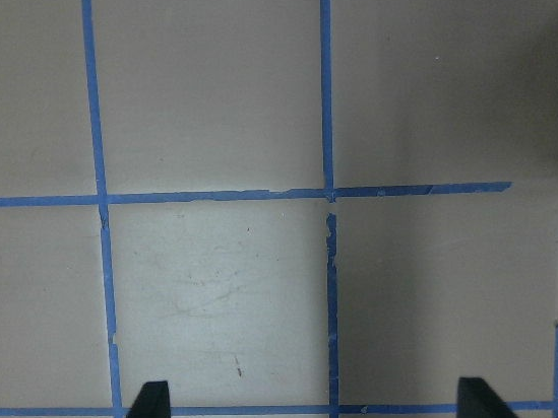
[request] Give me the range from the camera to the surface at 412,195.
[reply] ~18.9 inches.
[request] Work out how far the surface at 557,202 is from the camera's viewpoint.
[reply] ~18.8 inches.
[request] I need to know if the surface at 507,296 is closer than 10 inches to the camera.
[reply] No.
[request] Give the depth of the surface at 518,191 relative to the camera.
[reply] ~18.8 inches.
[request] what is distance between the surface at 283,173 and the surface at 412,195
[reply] ~5.2 inches.
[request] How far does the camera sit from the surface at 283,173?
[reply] ~18.9 inches.
